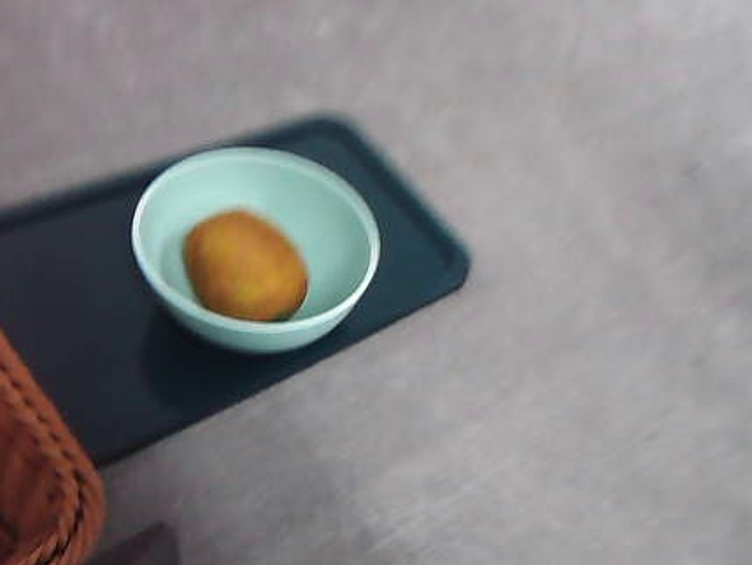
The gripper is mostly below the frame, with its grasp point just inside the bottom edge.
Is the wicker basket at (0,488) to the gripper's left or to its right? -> Left
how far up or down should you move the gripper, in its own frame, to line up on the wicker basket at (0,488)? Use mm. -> Down 101 mm
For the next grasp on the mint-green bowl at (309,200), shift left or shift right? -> Left
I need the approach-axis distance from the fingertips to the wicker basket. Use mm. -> 190 mm
